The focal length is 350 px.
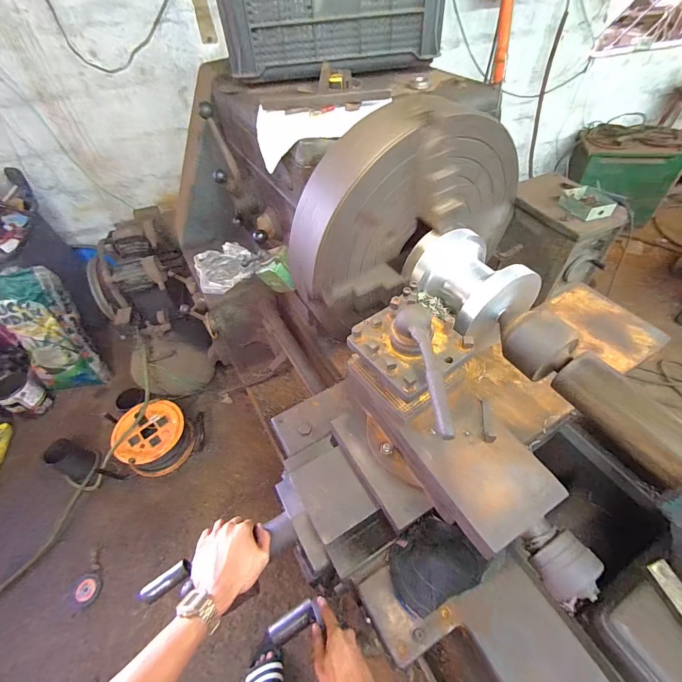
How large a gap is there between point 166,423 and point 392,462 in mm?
1189

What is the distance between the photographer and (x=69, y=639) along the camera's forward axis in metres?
1.17

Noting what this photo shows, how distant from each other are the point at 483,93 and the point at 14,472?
6.909ft

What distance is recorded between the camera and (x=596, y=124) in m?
2.16

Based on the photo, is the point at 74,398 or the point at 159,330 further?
the point at 74,398

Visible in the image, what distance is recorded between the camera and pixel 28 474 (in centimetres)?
144.1

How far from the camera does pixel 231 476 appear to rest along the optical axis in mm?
1556

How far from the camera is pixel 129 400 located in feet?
4.94

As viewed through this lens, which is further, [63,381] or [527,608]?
[63,381]

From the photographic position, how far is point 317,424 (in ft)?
2.28

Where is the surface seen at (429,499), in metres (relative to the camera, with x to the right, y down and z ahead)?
(0.132, 0.235, 0.529)

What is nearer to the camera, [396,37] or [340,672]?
[340,672]

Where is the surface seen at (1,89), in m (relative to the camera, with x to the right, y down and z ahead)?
(-1.350, -1.002, 1.412)

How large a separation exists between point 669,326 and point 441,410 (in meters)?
2.26

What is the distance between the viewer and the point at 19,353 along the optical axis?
1.62m

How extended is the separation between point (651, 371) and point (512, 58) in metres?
1.71

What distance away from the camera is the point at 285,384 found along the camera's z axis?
4.369 ft

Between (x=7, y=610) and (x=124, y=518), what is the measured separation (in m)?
0.41

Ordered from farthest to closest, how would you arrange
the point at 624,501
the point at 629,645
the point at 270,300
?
1. the point at 270,300
2. the point at 624,501
3. the point at 629,645

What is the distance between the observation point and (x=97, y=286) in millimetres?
1271

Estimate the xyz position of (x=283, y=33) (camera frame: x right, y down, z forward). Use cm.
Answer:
(-12.7, -68.3, 78.7)

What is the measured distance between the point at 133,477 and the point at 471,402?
4.636 feet

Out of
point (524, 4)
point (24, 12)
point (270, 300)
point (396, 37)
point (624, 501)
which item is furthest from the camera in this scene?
point (524, 4)
